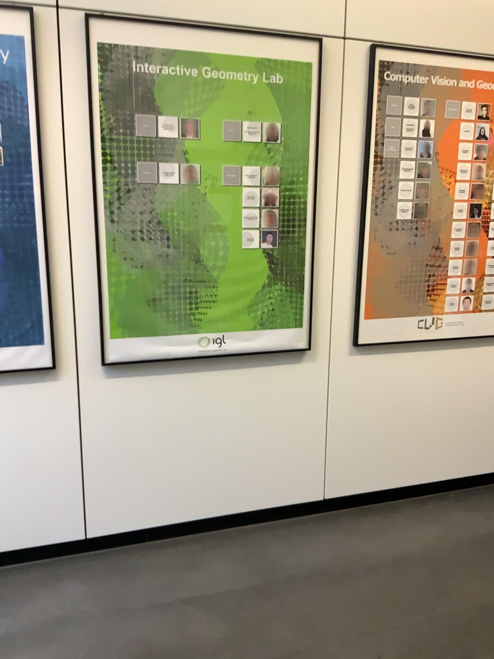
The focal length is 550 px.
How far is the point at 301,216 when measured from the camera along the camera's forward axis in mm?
2336

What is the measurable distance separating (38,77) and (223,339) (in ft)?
3.96

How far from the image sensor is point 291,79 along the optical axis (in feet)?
7.25

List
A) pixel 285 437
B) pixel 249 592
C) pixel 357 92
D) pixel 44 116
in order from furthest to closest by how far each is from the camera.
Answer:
pixel 285 437
pixel 357 92
pixel 249 592
pixel 44 116

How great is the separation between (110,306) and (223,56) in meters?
1.06

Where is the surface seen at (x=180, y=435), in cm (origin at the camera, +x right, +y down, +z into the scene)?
(-29, 49, 240)

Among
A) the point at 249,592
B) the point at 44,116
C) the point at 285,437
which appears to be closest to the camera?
the point at 44,116

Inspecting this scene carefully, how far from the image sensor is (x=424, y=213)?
8.26ft

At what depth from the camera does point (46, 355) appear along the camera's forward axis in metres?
2.14

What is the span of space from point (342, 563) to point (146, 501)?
88cm

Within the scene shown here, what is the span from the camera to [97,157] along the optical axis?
2047mm

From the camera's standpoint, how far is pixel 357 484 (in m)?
2.75

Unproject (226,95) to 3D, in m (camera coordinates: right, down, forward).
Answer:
(-0.08, -0.88, 2.15)

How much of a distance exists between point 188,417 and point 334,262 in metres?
0.94

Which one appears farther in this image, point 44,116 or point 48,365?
point 48,365

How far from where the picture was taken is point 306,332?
2.46 m

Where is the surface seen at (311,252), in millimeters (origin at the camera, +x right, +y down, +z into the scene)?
(284, -304, 2389)

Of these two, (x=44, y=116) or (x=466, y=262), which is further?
(x=466, y=262)

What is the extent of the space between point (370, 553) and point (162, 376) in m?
1.18

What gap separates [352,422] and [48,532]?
144cm

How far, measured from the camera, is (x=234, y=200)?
2238 mm

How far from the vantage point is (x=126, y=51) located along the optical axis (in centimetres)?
201

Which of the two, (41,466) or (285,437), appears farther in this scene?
(285,437)
